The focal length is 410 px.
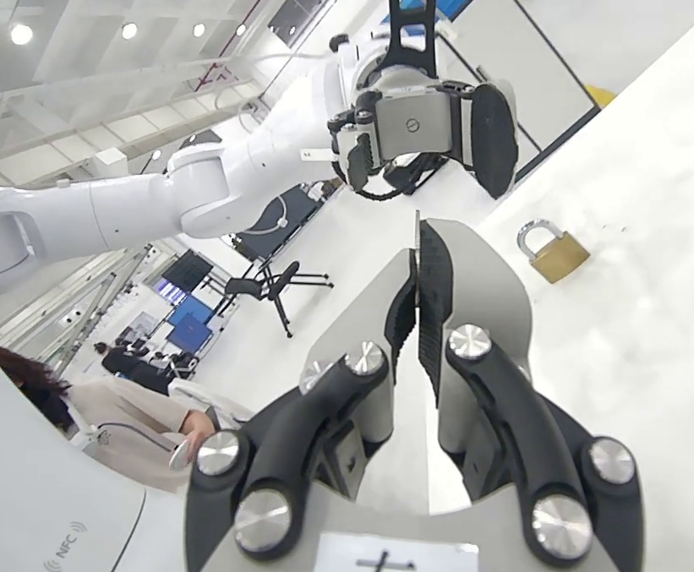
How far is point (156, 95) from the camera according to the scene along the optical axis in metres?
5.878

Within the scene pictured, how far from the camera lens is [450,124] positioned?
0.240 metres

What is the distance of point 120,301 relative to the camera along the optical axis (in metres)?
5.407

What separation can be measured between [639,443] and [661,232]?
16.4 cm

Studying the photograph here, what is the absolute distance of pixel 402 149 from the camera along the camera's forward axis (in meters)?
0.259

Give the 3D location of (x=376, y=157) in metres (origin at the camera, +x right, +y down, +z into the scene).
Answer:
(0.020, -0.085, 0.260)

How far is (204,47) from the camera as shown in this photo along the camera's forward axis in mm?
5812

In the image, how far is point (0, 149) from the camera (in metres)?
4.400

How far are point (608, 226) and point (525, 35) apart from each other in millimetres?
1935

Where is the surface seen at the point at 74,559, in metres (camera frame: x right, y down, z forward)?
(-0.209, 0.210, 0.330)

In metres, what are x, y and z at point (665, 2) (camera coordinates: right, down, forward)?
(1.970, -1.757, 2.055)

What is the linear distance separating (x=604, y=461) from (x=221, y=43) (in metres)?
7.024

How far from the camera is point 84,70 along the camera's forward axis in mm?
4512

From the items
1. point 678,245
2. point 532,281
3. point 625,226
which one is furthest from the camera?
point 532,281

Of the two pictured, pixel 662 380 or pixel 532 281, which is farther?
pixel 532 281

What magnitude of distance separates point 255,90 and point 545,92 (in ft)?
17.013

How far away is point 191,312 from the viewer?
5322 mm

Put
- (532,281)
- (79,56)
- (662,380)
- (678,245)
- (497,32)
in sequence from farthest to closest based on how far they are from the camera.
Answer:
(79,56) → (497,32) → (532,281) → (678,245) → (662,380)

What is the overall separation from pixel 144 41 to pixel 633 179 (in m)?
6.051

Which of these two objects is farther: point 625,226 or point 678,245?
point 625,226

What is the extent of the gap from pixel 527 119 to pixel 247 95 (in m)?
5.161

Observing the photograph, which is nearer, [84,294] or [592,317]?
[592,317]

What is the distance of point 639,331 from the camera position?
0.814 feet
